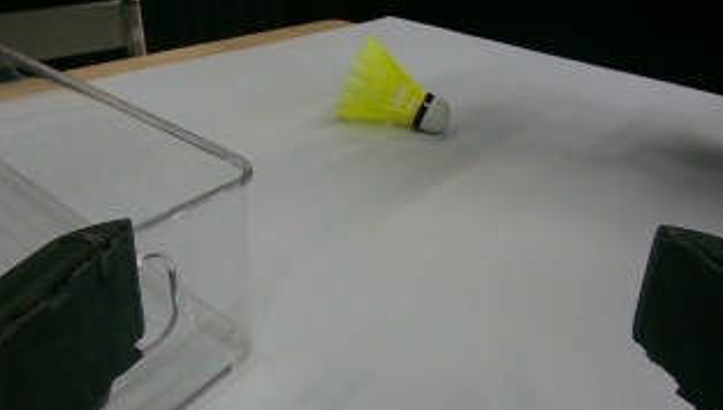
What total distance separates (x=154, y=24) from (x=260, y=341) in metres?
2.176

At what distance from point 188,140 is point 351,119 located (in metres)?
0.232

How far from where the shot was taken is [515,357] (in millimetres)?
203

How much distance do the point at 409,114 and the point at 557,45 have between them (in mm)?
443

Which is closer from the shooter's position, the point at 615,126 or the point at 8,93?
the point at 8,93

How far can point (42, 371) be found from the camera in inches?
2.32

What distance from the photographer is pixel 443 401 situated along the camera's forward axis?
0.181m

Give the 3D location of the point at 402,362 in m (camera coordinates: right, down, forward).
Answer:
(0.016, 0.061, 0.194)

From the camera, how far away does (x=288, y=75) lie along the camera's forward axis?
468 mm

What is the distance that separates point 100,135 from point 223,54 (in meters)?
0.326

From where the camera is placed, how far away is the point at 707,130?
1.477 ft

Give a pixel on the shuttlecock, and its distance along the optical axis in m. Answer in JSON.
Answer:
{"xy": [388, 96], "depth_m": 0.379}

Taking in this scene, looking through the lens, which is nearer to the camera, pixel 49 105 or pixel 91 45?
pixel 49 105

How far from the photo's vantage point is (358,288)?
22.7 centimetres

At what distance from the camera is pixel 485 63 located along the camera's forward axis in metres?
0.560

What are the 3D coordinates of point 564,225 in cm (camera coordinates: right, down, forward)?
(11.6, 1.2, 29.3)

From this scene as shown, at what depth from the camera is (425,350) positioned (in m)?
0.201

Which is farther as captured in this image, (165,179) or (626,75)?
(626,75)
